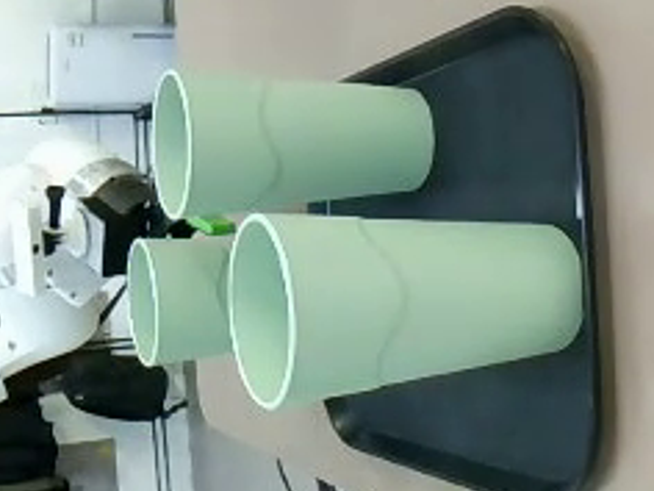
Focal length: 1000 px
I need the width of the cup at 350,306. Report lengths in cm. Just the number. 7.1
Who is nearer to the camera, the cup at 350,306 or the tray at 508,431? cup
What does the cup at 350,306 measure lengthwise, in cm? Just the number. 17.1
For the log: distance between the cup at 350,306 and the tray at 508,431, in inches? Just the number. 7.0
